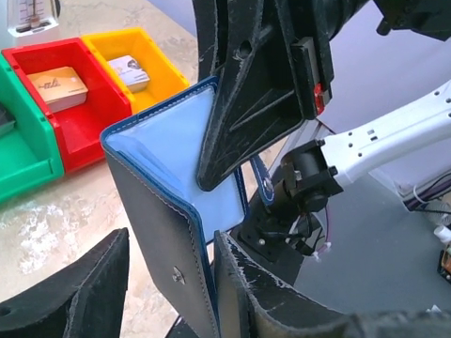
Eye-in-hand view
The card holder @ 151,149 closer than 4.5 centimetres to the fingertips? Return a boolean.
False
Tell me the gap between the fingertips and the green bin @ 22,160. Report lengths in cm.
41.6
